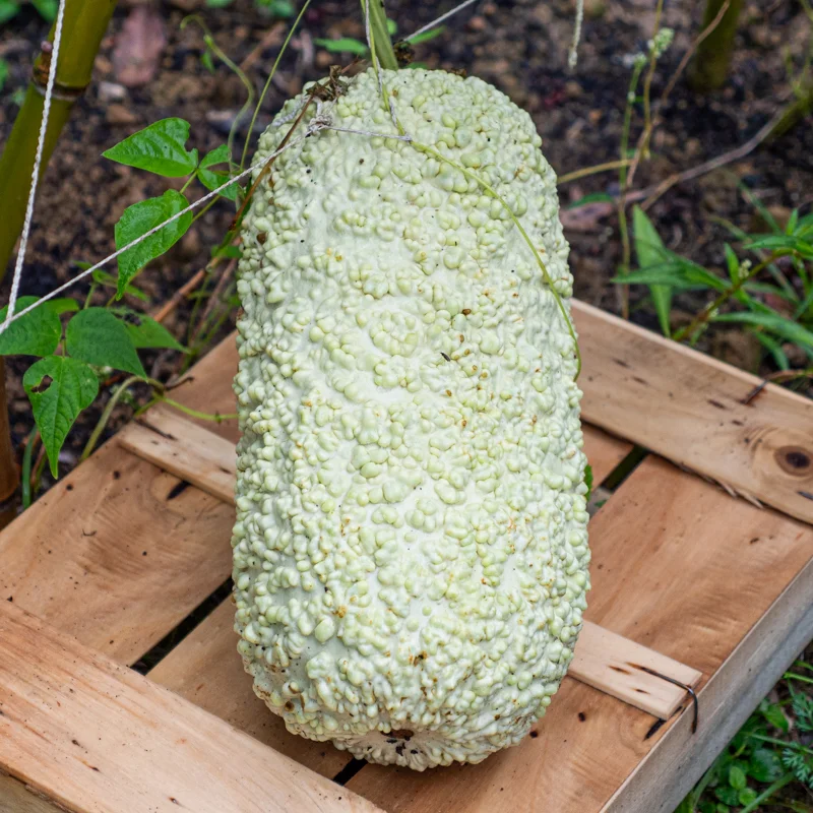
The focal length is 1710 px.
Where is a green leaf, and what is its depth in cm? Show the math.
Pixel: (652, 257)
Edges: (638, 206), (670, 335)
Size in pixels = √((670 − 638)² + (335 − 206)²) = 133 px
True size ≈ 9.0 cm
Distance = focal length × true size ÷ size in pixels = 1710 × 9.0 ÷ 133 = 115.7 cm
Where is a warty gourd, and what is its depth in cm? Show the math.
Pixel: (410, 426)
Edges: (404, 70), (410, 766)
Size in pixels = √((410 − 404)² + (766 − 70)²) = 696 px
True size ≈ 33.5 cm
Distance = focal length × true size ÷ size in pixels = 1710 × 33.5 ÷ 696 = 82.3 cm
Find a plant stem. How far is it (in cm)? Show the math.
Pixel: (624, 185)
Edges: (622, 315), (636, 63)
Size in pixels = √((636 − 622)² + (315 − 63)²) = 252 px
True size ≈ 17.8 cm
Distance = focal length × true size ÷ size in pixels = 1710 × 17.8 ÷ 252 = 120.8 cm
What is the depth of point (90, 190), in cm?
123.3
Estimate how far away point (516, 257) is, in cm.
85.1
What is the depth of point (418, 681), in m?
0.793
